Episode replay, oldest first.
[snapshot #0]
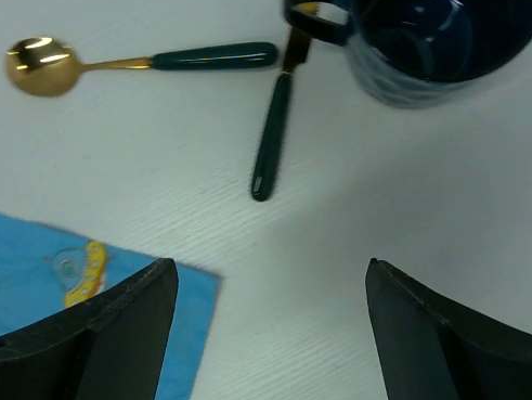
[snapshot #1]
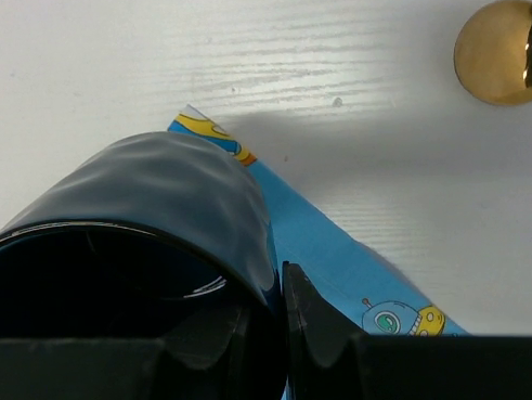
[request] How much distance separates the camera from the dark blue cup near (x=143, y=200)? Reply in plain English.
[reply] The image puts the dark blue cup near (x=143, y=200) at a depth of 104 mm.
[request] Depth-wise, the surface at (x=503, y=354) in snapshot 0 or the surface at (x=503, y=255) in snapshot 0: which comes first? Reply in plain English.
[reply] Of the surface at (x=503, y=354) in snapshot 0 and the surface at (x=503, y=255) in snapshot 0, the lower depth value goes to the surface at (x=503, y=354) in snapshot 0.
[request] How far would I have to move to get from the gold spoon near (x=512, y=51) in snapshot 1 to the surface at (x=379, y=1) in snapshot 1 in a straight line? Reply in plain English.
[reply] The distance separating the gold spoon near (x=512, y=51) in snapshot 1 and the surface at (x=379, y=1) in snapshot 1 is roughly 60 mm.
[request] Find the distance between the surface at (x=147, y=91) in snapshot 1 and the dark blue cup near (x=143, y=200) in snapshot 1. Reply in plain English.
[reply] As the crow flies, the surface at (x=147, y=91) in snapshot 1 to the dark blue cup near (x=143, y=200) in snapshot 1 is 148 mm.
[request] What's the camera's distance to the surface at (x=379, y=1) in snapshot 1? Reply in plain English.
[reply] The camera sees the surface at (x=379, y=1) in snapshot 1 at a depth of 191 mm.
